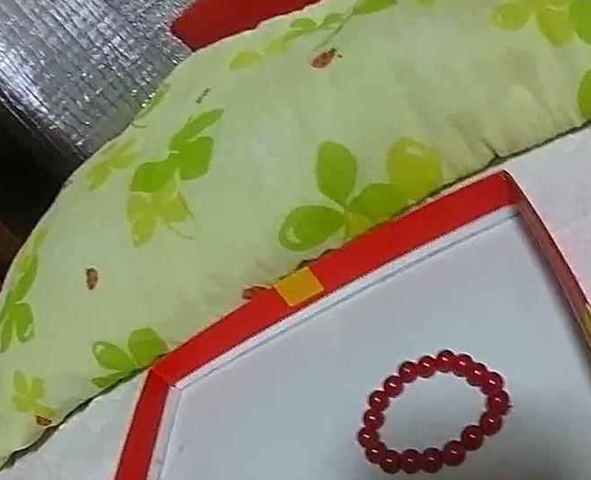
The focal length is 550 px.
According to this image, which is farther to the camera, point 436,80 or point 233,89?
point 233,89

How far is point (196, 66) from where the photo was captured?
0.602 metres

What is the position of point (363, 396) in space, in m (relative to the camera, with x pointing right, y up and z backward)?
(0.032, -0.073, -0.245)

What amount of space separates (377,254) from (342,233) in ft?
0.208

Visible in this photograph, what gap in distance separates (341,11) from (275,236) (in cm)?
33.3

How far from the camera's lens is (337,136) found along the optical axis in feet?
1.161

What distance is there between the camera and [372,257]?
0.309 metres

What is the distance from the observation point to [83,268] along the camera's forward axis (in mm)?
448

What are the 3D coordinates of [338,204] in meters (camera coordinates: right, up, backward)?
(0.027, 0.024, -0.361)

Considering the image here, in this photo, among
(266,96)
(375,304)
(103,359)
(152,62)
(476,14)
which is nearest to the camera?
(375,304)

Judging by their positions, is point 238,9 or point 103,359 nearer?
point 103,359

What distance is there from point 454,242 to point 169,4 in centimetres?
77.7

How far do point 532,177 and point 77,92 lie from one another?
89.2 cm

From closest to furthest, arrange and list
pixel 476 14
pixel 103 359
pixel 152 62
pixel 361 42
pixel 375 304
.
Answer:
pixel 375 304, pixel 476 14, pixel 361 42, pixel 103 359, pixel 152 62

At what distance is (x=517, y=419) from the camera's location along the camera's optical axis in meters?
0.186

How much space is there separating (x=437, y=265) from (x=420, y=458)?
11.7 cm

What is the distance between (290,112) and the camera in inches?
14.62

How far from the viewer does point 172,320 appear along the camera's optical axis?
0.410 metres

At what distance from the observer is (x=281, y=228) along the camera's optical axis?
1.219ft

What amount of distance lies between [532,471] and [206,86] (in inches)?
18.58

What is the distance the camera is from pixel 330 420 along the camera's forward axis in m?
0.247

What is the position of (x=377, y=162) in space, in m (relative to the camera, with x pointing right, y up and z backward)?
(0.052, 0.052, -0.349)
